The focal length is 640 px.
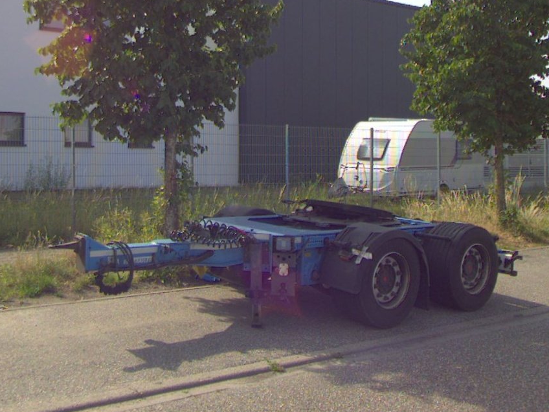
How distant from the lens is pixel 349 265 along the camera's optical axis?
6046 mm

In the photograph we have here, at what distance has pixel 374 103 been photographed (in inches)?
1204

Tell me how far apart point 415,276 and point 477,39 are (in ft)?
24.5

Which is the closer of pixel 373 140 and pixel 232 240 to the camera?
pixel 232 240

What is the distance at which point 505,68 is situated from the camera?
12820 mm

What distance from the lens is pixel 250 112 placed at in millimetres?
26013

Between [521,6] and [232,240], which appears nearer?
[232,240]

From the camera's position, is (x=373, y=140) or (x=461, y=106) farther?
(x=373, y=140)

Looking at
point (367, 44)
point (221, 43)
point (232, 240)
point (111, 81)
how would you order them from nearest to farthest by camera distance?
point (232, 240) < point (111, 81) < point (221, 43) < point (367, 44)

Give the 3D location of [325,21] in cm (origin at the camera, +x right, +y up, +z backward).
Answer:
(224, 788, -2836)

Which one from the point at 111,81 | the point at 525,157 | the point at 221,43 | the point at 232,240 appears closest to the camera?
the point at 232,240

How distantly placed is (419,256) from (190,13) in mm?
3845

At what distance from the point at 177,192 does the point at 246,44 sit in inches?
87.1

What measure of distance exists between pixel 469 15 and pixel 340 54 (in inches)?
683

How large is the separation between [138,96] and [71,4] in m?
1.41

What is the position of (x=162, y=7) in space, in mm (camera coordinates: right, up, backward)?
(-1424, 2416, -7837)

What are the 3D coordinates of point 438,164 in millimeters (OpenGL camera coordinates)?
(4968, 1261, -20414)

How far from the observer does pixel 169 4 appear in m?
7.61

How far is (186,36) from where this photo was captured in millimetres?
8631

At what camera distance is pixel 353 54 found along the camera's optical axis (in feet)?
97.1

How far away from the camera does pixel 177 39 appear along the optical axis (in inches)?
319

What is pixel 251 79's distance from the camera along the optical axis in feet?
85.0

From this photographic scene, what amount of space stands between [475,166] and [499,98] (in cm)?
938
